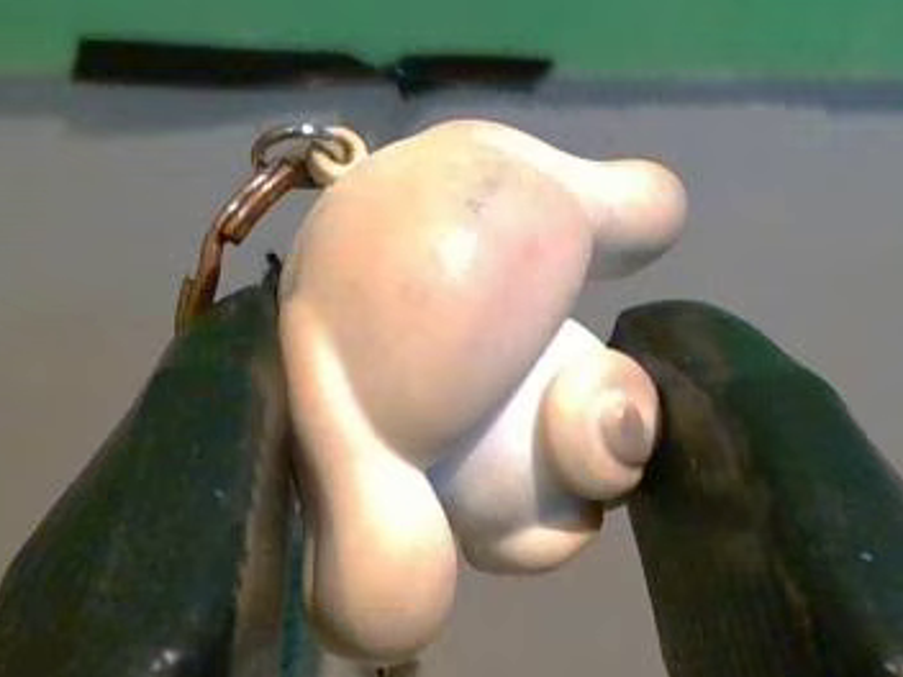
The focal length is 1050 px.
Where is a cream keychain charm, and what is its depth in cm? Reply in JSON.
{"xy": [452, 362], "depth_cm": 8.0}
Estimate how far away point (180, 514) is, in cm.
6.5
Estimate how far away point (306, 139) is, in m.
0.12
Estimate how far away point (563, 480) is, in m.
0.09
